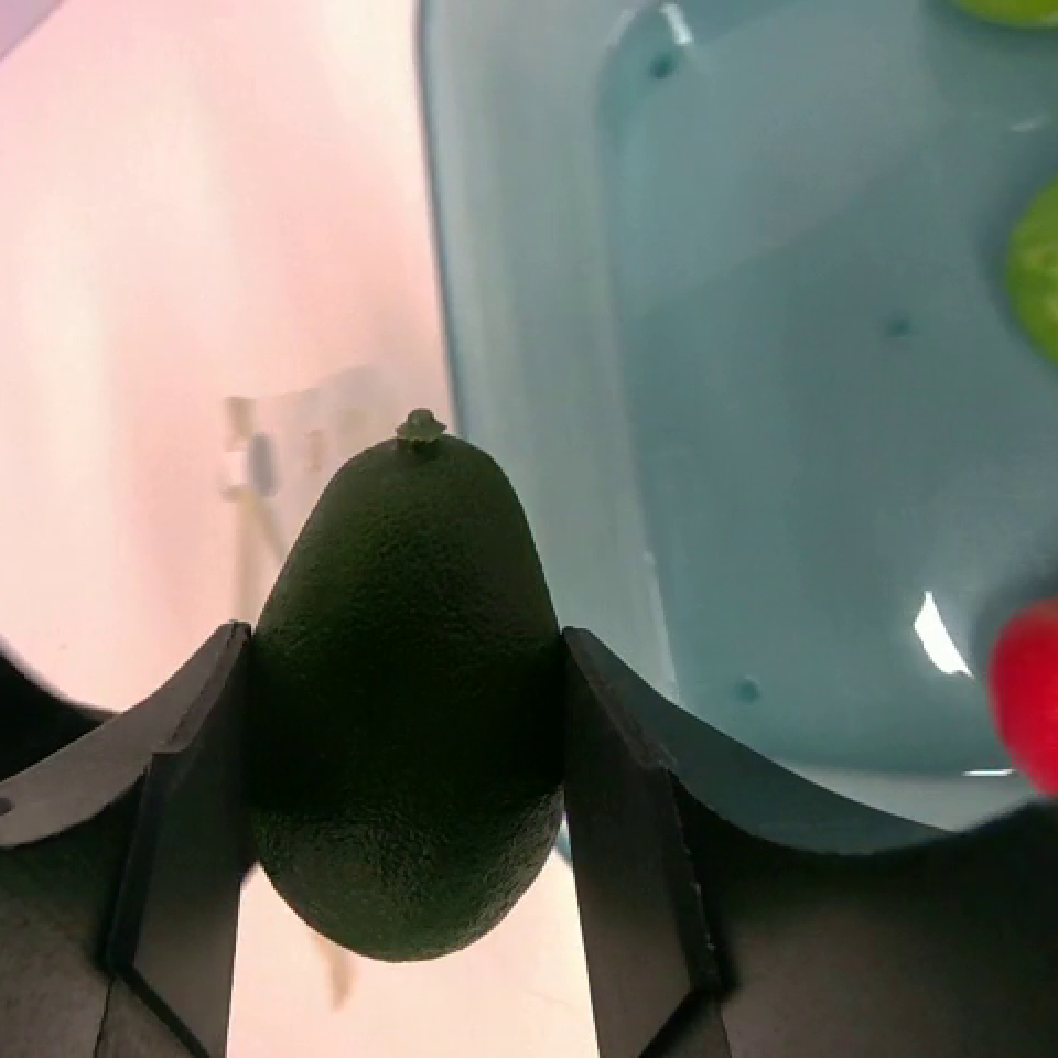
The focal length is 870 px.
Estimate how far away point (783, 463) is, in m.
0.30
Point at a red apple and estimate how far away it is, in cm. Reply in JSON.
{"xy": [1056, 651], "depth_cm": 21.7}
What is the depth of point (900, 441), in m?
0.29
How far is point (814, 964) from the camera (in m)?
0.06
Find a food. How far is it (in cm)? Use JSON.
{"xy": [404, 750], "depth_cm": 11.8}
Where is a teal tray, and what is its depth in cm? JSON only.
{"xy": [796, 457], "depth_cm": 30.3}
